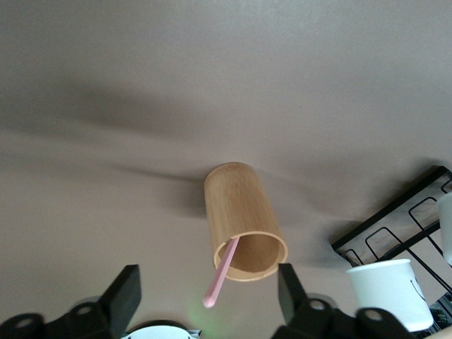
the cup at (239, 208) left/right of gripper = Right
distance from camera to the cup at (239, 208) = 29.1 centimetres
forward end effector travel left to the pink chopstick at (209, 300) = 1.4 centimetres
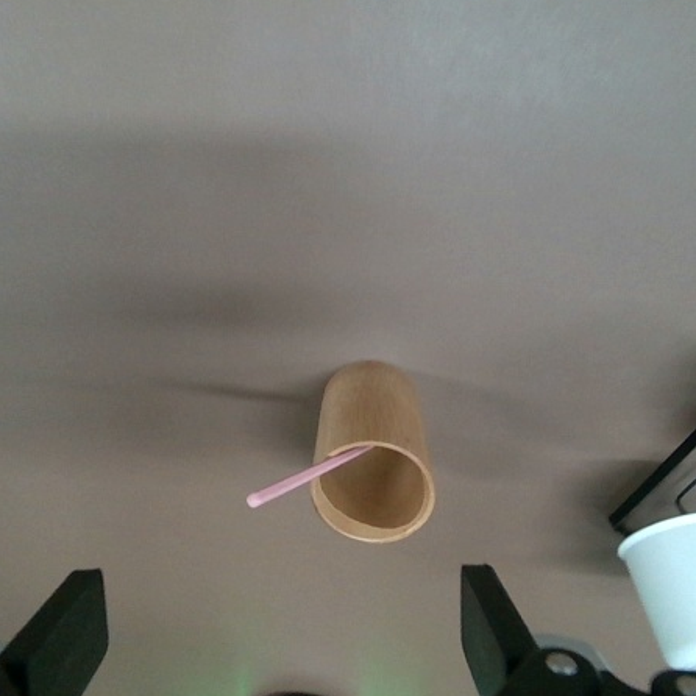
the bamboo holder at (378, 498) left/right of gripper = Right
distance from camera to the bamboo holder at (378, 498) = 44.2 centimetres
forward end effector travel left to the pink chopstick at (319, 468) = 20.1 centimetres
